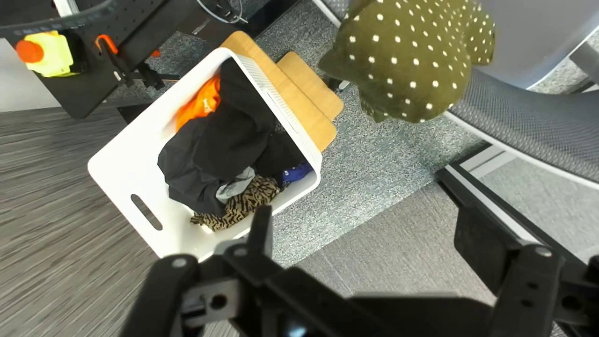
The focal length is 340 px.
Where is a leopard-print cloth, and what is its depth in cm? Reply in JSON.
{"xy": [260, 191], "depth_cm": 73.4}
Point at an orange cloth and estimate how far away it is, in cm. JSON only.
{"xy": [198, 108], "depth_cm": 71.6}
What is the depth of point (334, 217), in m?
1.54
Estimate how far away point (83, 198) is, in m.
0.93
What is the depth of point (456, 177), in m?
1.28
